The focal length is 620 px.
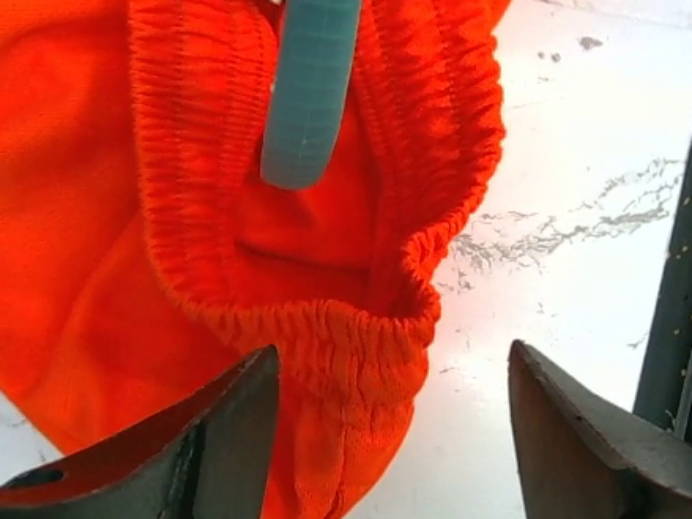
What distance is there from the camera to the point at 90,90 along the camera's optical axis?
192mm

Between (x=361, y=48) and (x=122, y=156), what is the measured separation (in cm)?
8.4

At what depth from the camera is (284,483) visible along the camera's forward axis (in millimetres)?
209

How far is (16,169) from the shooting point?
0.19 m

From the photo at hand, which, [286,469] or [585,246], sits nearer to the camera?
[286,469]

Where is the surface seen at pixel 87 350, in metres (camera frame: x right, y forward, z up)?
(-0.085, 0.210, -0.030)

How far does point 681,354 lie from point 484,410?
0.282 ft

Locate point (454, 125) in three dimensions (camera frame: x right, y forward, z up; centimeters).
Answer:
(3.5, 19.7, 4.3)

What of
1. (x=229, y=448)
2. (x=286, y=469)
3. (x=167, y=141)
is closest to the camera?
(x=229, y=448)

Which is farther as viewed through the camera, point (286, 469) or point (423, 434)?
point (423, 434)

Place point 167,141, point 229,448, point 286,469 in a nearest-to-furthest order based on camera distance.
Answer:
point 229,448, point 167,141, point 286,469

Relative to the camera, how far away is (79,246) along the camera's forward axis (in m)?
0.21

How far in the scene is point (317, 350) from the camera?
177mm

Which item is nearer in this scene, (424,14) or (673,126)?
(424,14)

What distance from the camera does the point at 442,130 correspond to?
0.653 ft

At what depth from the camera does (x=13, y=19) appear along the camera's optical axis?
179 mm

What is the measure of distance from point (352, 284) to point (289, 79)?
0.376ft

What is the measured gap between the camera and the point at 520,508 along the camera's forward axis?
251 millimetres

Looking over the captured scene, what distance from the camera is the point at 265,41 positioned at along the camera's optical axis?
204 mm

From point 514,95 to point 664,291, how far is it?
10.0 centimetres

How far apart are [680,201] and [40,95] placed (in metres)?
0.23

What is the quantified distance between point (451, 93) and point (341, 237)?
0.222 feet

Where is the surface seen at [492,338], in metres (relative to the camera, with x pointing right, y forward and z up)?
(0.059, 0.245, -0.032)
